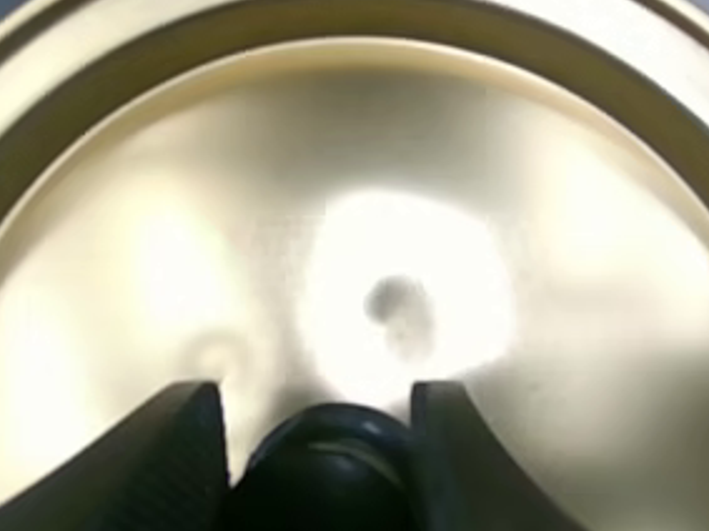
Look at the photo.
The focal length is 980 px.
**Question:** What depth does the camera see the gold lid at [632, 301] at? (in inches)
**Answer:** 6 in

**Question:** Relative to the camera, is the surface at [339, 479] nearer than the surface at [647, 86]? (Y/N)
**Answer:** Y

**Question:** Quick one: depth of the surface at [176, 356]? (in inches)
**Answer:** 6 in

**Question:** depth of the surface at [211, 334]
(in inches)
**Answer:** 6 in

